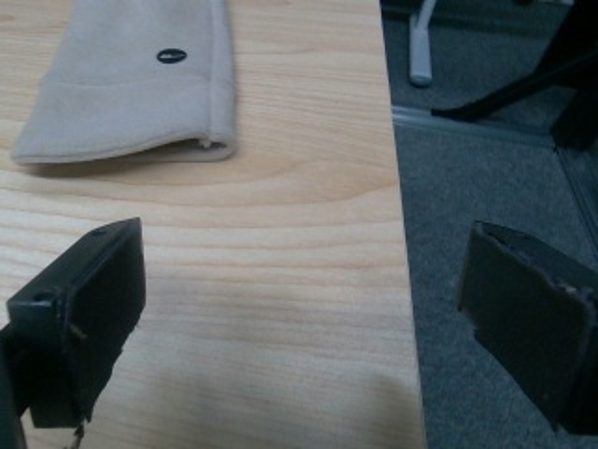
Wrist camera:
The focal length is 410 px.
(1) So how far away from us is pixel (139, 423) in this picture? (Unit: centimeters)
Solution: approx. 10.1 centimeters
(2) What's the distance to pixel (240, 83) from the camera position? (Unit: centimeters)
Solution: approx. 21.0 centimeters
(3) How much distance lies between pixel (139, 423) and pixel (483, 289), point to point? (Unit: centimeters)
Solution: approx. 8.9 centimeters
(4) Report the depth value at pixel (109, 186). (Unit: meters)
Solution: approx. 0.154 meters
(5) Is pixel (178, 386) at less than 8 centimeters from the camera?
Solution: no
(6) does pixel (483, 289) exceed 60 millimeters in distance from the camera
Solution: yes
